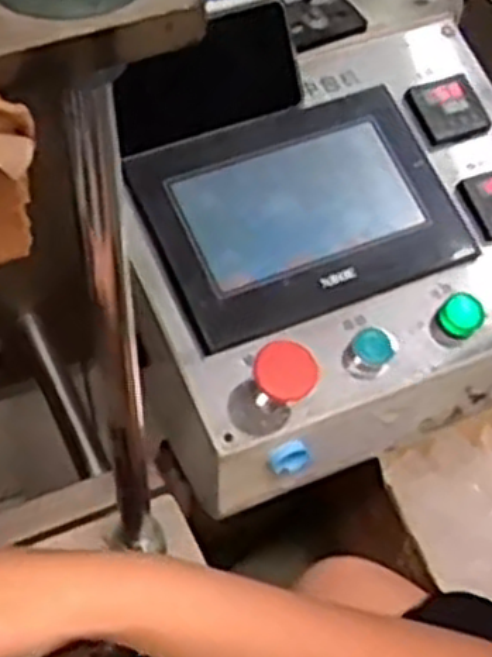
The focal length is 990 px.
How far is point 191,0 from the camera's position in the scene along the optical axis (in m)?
0.306

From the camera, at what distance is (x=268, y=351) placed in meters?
0.607

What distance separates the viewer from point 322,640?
0.425 meters

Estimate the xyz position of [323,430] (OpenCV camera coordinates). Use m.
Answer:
(0.050, 0.067, 0.645)

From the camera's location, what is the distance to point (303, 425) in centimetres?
63.1

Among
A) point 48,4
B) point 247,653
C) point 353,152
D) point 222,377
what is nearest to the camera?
point 48,4

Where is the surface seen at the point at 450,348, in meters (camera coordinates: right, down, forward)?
(0.136, 0.014, 0.664)

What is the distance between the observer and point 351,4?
770 millimetres

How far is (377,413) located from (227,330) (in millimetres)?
118

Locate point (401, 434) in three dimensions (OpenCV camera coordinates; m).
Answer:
(0.110, 0.076, 0.705)

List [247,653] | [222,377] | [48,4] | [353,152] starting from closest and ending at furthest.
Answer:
1. [48,4]
2. [247,653]
3. [222,377]
4. [353,152]

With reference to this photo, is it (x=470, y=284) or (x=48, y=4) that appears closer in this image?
(x=48, y=4)

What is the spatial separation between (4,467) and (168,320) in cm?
39.2

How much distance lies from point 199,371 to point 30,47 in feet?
1.183

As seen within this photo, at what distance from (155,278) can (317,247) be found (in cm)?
11.3

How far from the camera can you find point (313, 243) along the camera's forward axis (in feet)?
2.213

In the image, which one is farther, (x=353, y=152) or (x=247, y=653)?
(x=353, y=152)

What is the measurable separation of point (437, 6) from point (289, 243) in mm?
252

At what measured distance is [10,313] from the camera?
2.573 ft

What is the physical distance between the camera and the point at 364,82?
735 mm

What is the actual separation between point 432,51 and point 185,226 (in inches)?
9.60

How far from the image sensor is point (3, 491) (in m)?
0.987
